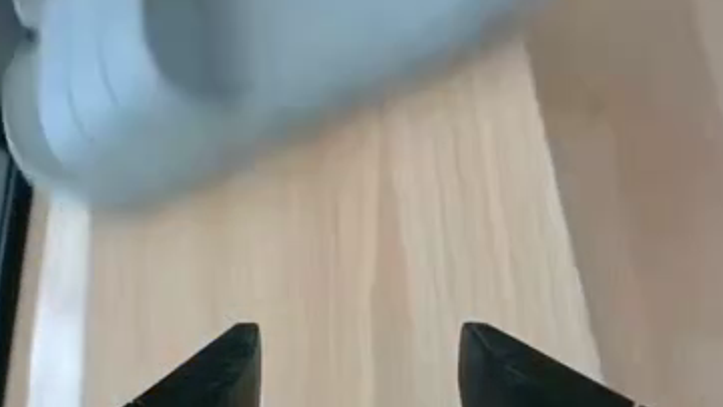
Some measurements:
Prompt: Find the depth of the spot at (521, 387). Measure in m. Answer in JSON.
Response: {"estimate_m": 0.083}

Prompt: Determine the additional camera distance of the grey slides located at (288, 3) over the spot at (545, 197). Measure in m. Answer in JSON.
Response: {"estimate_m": 0.043}

Prompt: How much deeper does the spot at (41, 309) sit in the image than the spot at (294, 297) in m? Answer in JSON.
Response: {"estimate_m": 0.295}

